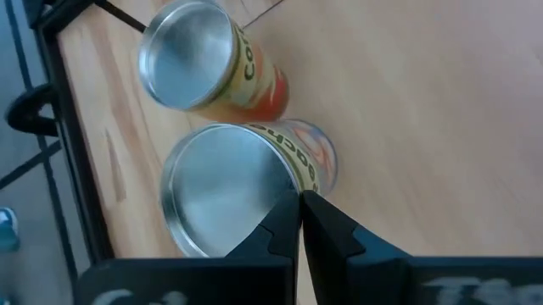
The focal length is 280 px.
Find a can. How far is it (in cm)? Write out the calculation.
Position in the image: (209, 75)
Edge pixels: (173, 107), (247, 36)
Size in the image = sqrt((247 - 173)**2 + (107 - 36)**2) = 103 px
Physical size ~ 5.9 cm
Depth = focal length * physical size / size in the image = 280 * 5.9 / 103 = 16.0 cm
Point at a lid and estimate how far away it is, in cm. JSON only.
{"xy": [187, 42], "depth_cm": 15.5}
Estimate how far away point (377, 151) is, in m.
0.208
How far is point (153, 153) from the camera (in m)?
0.342
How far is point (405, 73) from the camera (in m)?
0.205
